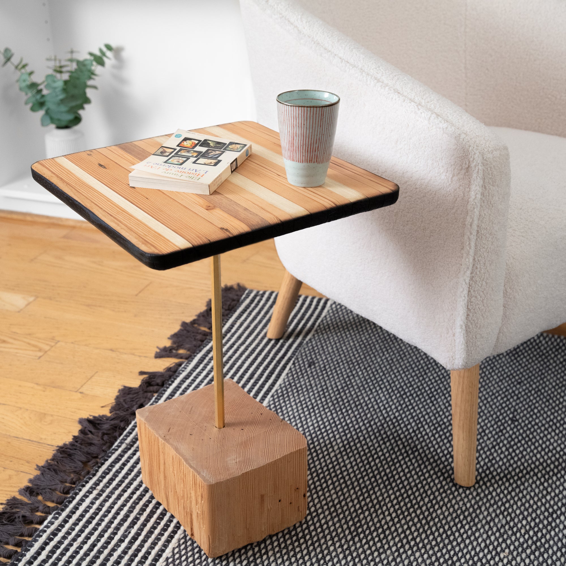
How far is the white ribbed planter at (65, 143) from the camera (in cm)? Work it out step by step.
Endpoints: (44, 142), (85, 142)
Actual size ≈ 11.4 cm
Size in pixels = 85 − 44 = 41 px
Focal length ≈ 670 px
Depth = focal length × actual size / size in pixels = 670 × 11.4 / 41 = 186.3 cm
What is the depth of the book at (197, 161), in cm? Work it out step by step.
Endpoints: (129, 184), (251, 145)
Actual size ≈ 16.2 cm
Size in pixels = √((251 − 129)² + (184 − 145)²) = 128 px
Depth = focal length × actual size / size in pixels = 670 × 16.2 / 128 = 84.8 cm
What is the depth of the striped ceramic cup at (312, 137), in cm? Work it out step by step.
Endpoints: (307, 89), (307, 187)
Actual size ≈ 11.5 cm
Size in pixels = 187 − 89 = 98 px
Depth = focal length × actual size / size in pixels = 670 × 11.5 / 98 = 78.6 cm
